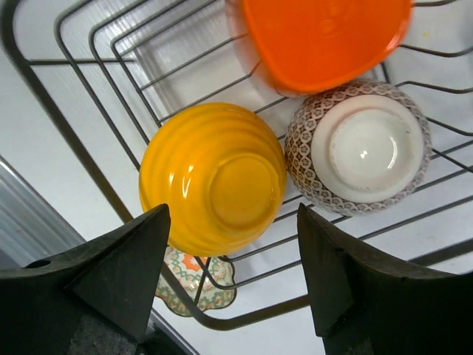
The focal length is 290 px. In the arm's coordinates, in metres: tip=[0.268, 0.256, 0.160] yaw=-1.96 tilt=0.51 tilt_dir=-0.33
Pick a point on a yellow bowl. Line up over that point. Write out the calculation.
Yellow bowl: pixel (215, 188)
Where the gripper would land: (237, 178)
Gap right in the picture ≈ -0.014 m
Gap up in the picture ≈ -0.006 m
Picture right, in the arm's axes = (cos(yaw), sin(yaw)) = (cos(-1.96), sin(-1.96)) = (-0.379, -0.925)
Picture up, in the arm's axes = (-sin(yaw), cos(yaw)) = (0.925, -0.379)
Move = gap right × picture right + gap up × picture up = -0.014 × (-0.379, -0.925) + (-0.006) × (0.925, -0.379) = (0.000, 0.015) m
New position = tip + move = (0.268, 0.256) + (0.000, 0.015) = (0.268, 0.271) m
Distance to move = √(0.000² + 0.015²) = 0.015 m
Lined up before the move (within 0.02 m)? 0.015 < 0.02, so yes
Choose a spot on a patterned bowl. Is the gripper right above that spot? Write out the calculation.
Patterned bowl: pixel (358, 148)
Where the gripper would land: (237, 178)
Gap right in the picture ≈ 0.080 m
Gap up in the picture ≈ 0.019 m
Picture right, in the arm's axes = (cos(yaw), sin(yaw)) = (cos(-1.96), sin(-1.96)) = (-0.379, -0.925)
Picture up, in the arm's axes = (-sin(yaw), cos(yaw)) = (0.925, -0.379)
Move = gap right × picture right + gap up × picture up = 0.080 × (-0.379, -0.925) + 0.019 × (0.925, -0.379) = (-0.013, -0.081) m
New position = tip + move = (0.268, 0.256) + (-0.013, -0.081) = (0.255, 0.175) m
Distance to move = √((-0.013)² + (-0.081)²) = 0.082 m
Lined up (within 0.02 m)? 0.082 ≥ 0.02, so no
